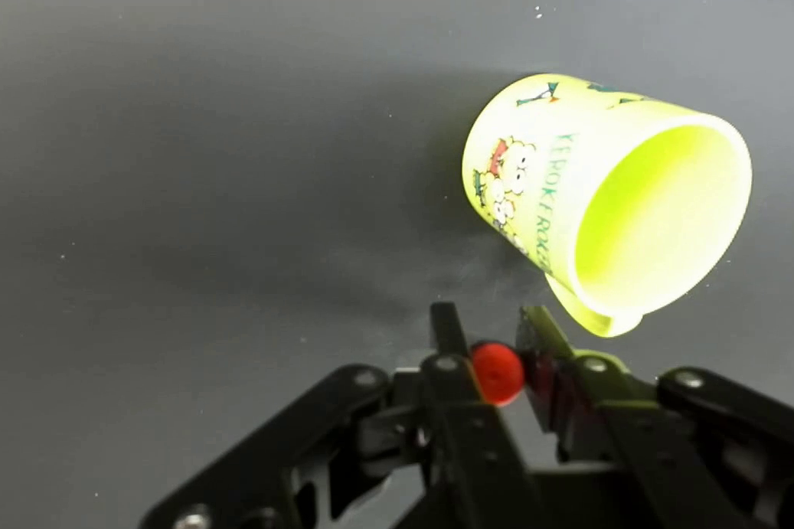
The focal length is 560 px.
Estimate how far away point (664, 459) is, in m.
0.089
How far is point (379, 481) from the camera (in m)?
0.124
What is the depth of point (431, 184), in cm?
29.8
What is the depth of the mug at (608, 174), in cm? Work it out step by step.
Actual size ≈ 12.5 cm
Endpoints: (523, 79), (702, 277)
Size in the image = √((702 - 523)² + (277 - 79)²) = 267 px
Distance from the camera = focal length × actual size / size in the image = 560 × 12.5 / 267 = 26.2 cm
